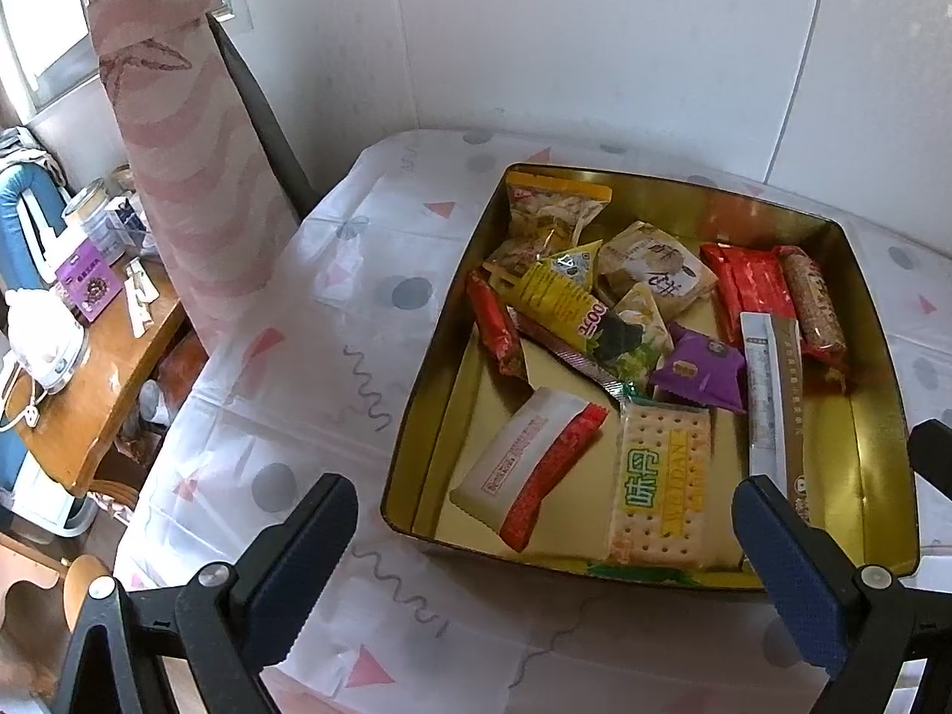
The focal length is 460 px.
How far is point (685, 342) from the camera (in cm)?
26.1
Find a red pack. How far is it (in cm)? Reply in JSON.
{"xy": [750, 285], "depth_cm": 31.3}
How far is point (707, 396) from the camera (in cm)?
24.1
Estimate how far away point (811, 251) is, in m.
0.332
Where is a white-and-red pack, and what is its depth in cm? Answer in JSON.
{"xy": [533, 465], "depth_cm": 22.6}
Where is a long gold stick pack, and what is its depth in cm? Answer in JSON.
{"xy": [772, 413], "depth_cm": 24.1}
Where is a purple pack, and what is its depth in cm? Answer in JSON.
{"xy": [698, 375], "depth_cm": 24.7}
